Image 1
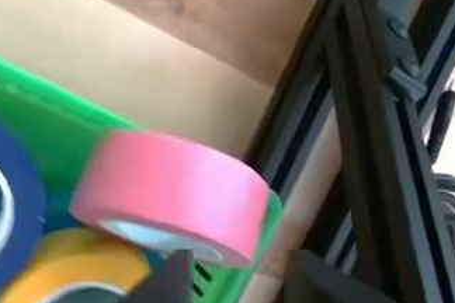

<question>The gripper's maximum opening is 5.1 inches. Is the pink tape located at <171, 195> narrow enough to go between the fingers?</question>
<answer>Yep.</answer>
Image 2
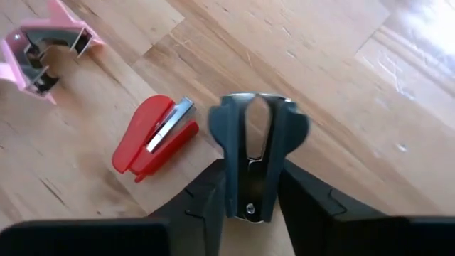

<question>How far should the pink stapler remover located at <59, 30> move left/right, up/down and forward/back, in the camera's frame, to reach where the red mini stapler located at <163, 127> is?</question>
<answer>2.3 inches to the right, 1.9 inches down, 0.7 inches back.</answer>
